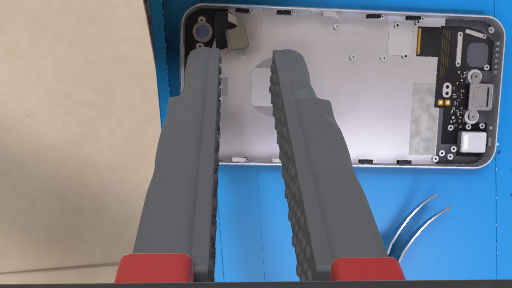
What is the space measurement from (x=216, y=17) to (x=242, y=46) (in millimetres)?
17

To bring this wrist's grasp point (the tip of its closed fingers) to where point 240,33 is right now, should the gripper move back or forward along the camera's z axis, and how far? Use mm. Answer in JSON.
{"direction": "forward", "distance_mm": 23}

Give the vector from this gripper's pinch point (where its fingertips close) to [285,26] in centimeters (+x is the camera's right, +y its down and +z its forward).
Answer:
(1.7, -2.4, 3.0)

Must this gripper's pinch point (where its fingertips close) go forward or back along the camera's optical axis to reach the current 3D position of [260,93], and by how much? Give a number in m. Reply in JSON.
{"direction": "forward", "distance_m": 0.032}

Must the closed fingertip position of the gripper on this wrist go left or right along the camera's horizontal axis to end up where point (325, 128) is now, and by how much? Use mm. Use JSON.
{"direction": "right", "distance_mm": 22}

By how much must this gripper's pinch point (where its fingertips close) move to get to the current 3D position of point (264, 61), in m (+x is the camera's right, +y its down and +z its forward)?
(0.008, -0.009, 0.031)

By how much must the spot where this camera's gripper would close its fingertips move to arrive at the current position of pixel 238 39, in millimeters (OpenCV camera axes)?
(-4, -17, 24)

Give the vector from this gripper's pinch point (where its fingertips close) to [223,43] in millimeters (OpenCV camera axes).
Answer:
(-10, -16, 27)

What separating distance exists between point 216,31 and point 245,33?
1.3 centimetres

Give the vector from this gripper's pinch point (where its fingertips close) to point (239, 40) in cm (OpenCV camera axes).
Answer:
(-0.3, -1.6, 2.4)

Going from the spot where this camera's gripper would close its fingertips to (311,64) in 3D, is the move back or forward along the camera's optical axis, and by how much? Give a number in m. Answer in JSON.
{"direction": "forward", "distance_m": 0.033}

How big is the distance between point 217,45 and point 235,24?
1.2 centimetres

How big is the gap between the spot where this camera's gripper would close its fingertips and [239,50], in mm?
33

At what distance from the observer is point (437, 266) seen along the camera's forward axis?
0.703ft

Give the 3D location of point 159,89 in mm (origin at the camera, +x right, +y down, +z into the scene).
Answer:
(-42, -24, 193)

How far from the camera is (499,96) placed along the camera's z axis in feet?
0.658

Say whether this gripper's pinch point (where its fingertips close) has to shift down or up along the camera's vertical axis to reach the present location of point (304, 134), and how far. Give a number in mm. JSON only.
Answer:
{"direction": "down", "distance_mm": 25}

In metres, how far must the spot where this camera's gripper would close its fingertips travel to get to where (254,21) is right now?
0.039

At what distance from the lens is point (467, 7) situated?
202 millimetres

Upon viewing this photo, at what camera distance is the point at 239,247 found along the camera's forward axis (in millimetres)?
206
